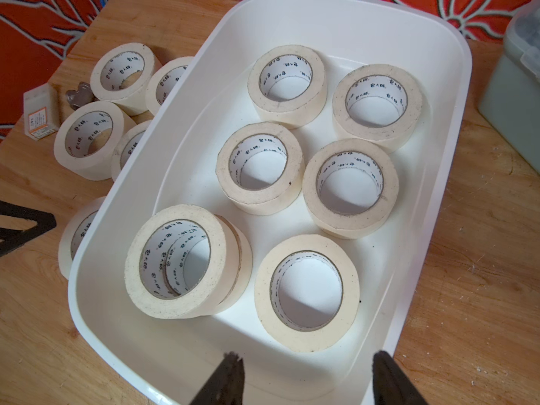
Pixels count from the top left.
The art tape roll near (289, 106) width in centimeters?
Probably around 11.1 cm.
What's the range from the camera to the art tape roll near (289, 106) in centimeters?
Approximately 35.4 cm.
